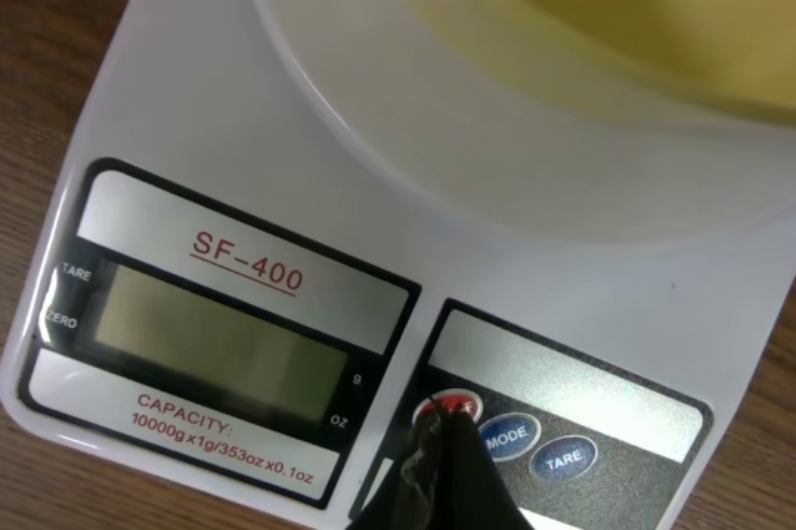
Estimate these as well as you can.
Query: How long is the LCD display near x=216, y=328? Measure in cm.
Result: 5.0 cm.
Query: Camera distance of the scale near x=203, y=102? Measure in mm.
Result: 92 mm.
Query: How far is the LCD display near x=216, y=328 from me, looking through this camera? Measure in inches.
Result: 3.9 in.
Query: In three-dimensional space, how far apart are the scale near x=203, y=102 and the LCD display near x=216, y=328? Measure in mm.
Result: 45 mm.
